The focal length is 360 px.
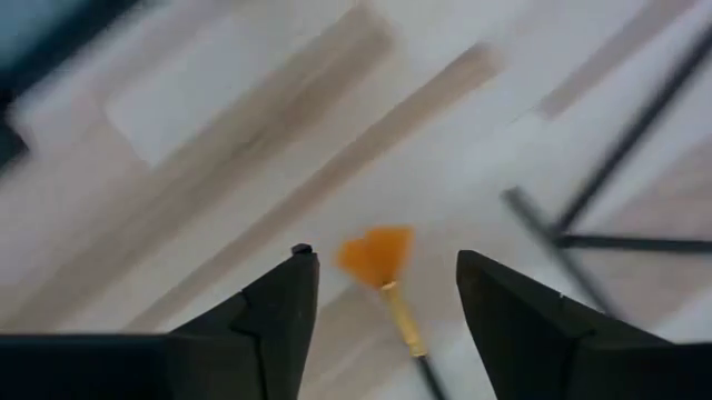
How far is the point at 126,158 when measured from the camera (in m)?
0.15

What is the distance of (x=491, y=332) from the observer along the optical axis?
85 millimetres

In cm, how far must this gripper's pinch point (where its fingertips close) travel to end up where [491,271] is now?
3.1

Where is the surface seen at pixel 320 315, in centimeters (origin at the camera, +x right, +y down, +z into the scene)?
(-1.4, 4.5, 14.6)

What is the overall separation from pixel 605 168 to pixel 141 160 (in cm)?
18.9

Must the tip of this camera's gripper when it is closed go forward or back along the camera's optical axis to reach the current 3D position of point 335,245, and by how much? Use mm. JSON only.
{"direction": "forward", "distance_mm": 37}

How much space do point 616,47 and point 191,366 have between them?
183mm

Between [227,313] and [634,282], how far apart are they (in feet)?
0.51

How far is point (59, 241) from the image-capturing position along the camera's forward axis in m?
0.15

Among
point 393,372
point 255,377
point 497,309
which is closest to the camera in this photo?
point 255,377

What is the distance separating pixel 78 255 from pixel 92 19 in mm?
99

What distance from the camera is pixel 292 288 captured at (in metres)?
0.08

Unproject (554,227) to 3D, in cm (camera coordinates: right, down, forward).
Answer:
(7.9, 1.0, 14.5)

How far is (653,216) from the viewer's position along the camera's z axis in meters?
0.14

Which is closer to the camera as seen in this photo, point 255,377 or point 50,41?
point 255,377

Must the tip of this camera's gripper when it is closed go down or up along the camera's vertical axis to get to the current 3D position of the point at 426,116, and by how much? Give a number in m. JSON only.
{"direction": "up", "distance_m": 0.054}

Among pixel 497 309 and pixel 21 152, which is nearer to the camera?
pixel 497 309

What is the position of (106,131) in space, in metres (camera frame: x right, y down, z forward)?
(-0.105, -0.030, 0.150)

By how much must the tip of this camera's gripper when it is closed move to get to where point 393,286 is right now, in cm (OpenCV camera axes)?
(0.4, 1.5, 3.6)

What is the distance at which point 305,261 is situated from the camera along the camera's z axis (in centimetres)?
9.4

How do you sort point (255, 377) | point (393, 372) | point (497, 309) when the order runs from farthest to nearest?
1. point (393, 372)
2. point (497, 309)
3. point (255, 377)

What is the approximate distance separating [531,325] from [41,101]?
0.645 feet

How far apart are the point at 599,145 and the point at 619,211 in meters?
0.03

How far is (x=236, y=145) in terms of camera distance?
0.15 metres

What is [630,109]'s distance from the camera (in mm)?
145

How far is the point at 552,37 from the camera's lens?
14.8cm

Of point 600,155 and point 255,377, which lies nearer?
point 255,377
